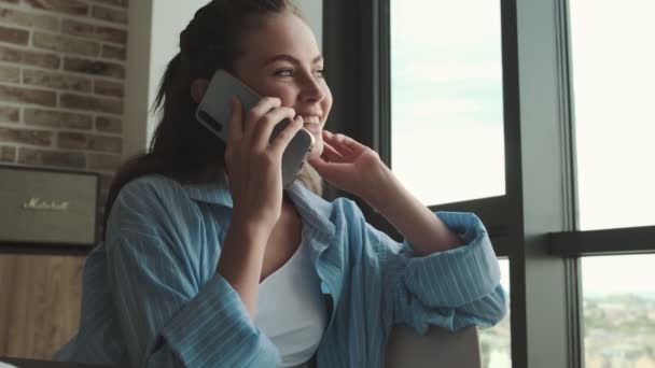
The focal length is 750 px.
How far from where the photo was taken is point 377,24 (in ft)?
9.34

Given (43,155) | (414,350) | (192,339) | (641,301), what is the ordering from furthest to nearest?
(43,155), (641,301), (414,350), (192,339)

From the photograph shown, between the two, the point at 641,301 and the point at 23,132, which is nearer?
the point at 641,301

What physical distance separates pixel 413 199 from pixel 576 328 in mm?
816

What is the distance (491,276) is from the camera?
51.4 inches

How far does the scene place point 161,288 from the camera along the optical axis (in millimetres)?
1115

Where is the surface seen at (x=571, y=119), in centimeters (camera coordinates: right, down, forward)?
(64, -17, 198)

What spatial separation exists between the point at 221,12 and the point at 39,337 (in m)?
1.61

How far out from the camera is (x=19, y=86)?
9.77 feet

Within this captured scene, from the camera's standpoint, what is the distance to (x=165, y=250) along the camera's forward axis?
1163 mm

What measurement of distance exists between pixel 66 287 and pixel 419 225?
173 cm

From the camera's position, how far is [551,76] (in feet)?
6.57

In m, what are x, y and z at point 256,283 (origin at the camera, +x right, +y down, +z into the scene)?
(-0.11, 0.15, 1.13)

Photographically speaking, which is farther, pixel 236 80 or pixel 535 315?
pixel 535 315

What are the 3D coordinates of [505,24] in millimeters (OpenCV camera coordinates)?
(483, -434, 2041)

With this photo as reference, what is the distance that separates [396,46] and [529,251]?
110 centimetres

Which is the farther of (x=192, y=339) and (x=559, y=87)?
(x=559, y=87)

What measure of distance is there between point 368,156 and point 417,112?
119cm

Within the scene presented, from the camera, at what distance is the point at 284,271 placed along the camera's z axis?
1349mm

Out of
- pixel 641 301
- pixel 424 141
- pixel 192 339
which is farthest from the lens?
pixel 424 141

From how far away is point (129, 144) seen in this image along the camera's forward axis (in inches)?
121

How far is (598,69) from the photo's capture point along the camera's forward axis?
1919 mm

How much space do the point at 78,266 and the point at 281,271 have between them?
1.60m
